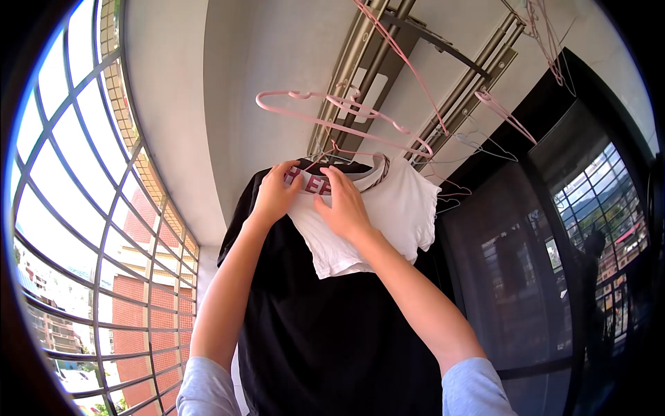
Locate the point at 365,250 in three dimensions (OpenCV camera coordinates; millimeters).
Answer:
(41, 69, 343)

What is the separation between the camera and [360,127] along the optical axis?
114.4cm

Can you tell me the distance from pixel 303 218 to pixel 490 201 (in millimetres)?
1385

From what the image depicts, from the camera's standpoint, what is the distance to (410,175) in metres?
0.56

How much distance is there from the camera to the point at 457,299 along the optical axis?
3.680 feet

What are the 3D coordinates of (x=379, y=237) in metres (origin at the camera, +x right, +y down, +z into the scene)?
(0.066, 0.051, 0.353)

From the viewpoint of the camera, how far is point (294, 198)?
1.360 ft

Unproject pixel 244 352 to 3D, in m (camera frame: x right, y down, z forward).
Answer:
(-0.190, 0.286, 0.318)

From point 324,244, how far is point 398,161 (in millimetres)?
343

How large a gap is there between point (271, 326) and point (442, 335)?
0.31 meters

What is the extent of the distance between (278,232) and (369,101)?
784mm

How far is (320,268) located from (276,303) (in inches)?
4.56

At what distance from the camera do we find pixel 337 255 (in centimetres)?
38.6

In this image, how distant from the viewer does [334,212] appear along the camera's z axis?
38.4 cm

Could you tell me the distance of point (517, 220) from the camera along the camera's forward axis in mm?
1428

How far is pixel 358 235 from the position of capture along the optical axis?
0.35 meters

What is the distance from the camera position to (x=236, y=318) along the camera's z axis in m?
0.26

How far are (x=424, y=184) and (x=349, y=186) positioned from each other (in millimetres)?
249
